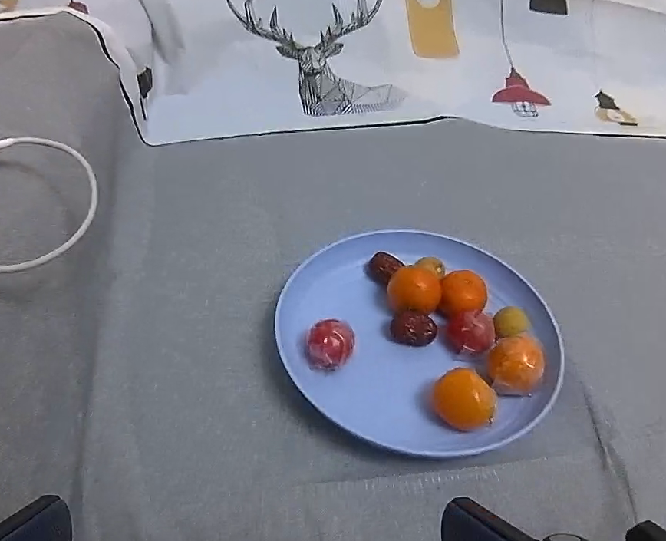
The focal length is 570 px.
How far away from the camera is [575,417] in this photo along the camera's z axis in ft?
1.157

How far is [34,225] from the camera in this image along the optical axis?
0.300 m

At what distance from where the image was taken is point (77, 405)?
0.308m

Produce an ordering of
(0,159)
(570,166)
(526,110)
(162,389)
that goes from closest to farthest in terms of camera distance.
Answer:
(0,159) → (162,389) → (570,166) → (526,110)

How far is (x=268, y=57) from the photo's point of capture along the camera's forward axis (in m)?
0.654

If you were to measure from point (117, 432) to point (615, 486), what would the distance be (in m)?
0.322

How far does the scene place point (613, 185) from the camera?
563 mm

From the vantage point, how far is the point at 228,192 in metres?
0.523

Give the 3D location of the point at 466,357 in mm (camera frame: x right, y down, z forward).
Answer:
(93, 57, 383)

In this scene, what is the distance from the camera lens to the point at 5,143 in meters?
0.293

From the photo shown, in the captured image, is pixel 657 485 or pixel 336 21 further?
pixel 336 21

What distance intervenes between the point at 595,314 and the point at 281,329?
25.2cm

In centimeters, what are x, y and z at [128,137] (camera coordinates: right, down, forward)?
(-19.7, -13.7, 53.2)

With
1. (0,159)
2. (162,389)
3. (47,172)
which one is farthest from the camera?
(162,389)

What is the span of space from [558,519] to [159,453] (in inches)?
9.80

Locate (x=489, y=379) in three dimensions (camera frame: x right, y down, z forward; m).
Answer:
(0.107, 0.070, 0.370)

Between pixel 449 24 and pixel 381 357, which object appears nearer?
pixel 381 357

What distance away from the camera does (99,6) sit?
1.707 ft

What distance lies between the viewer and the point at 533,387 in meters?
0.350

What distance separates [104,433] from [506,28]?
2.185 ft

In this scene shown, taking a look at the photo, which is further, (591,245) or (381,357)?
(591,245)

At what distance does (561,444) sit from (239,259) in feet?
0.918

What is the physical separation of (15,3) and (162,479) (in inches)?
22.19
